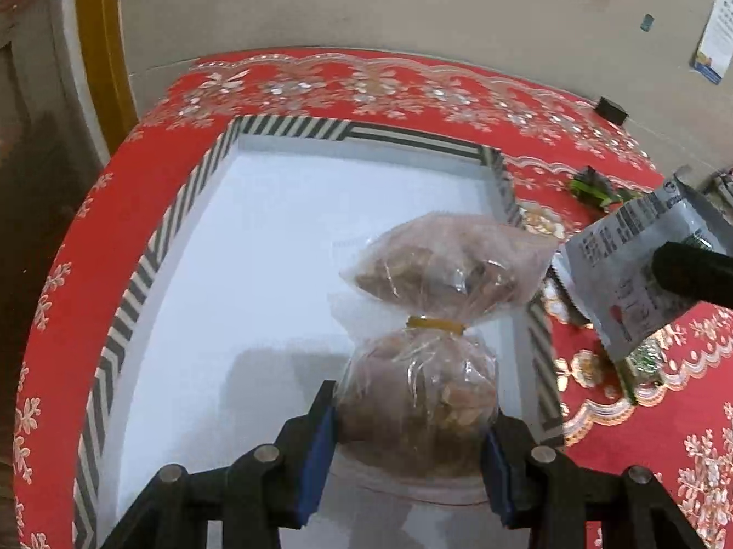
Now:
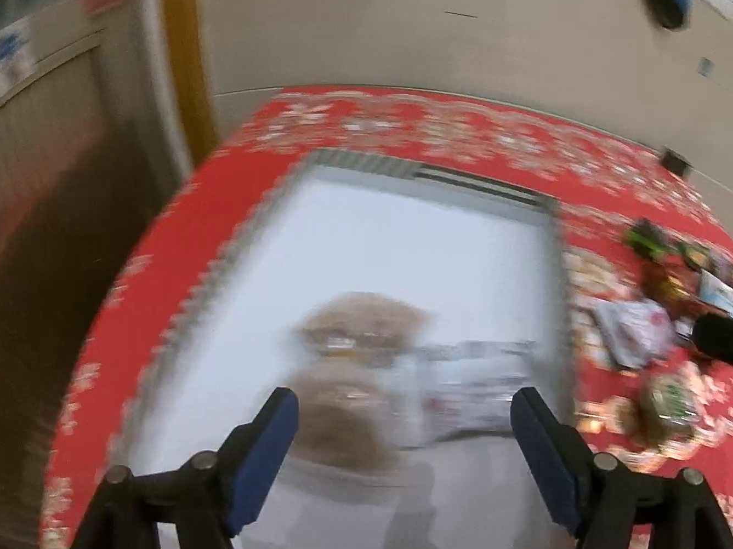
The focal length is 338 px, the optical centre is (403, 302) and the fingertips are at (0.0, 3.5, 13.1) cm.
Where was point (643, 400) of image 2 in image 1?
[607, 351]
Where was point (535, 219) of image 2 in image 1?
[475, 172]
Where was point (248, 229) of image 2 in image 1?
[175, 212]
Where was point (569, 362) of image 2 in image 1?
[528, 321]
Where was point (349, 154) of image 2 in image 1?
[274, 119]
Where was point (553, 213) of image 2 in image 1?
[493, 165]
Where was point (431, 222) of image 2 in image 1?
[366, 182]
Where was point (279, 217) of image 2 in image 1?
[206, 195]
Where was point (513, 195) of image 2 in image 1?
[450, 149]
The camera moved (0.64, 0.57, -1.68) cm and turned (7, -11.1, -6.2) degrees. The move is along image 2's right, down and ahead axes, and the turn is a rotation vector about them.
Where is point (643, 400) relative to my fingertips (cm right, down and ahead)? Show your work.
Match in image 1: (607, 351)
Lens distortion: too large to triangulate
Depth by eye ≈ 18.7 cm
Right of the camera ≈ 17.0 cm
Down from the camera ≈ 6.9 cm
Offset = (right, down, depth) - fingertips = (17.0, 6.9, 18.7) - (0.0, 3.5, 13.1) = (17.0, 3.4, 5.6) cm
If I closed now, would that point be between the fingertips? no
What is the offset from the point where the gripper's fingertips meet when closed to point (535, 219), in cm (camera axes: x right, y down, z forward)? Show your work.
Match in image 1: (475, 172)
Lens distortion: too large to triangulate
Depth by eye ≈ 28.2 cm
Right of the camera ≈ 11.9 cm
Down from the camera ≈ -7.5 cm
Offset = (right, down, depth) - fingertips = (11.9, -7.5, 28.2) - (0.0, 3.5, 13.1) = (11.9, -11.0, 15.1) cm
If I closed now, would that point be between the fingertips? no
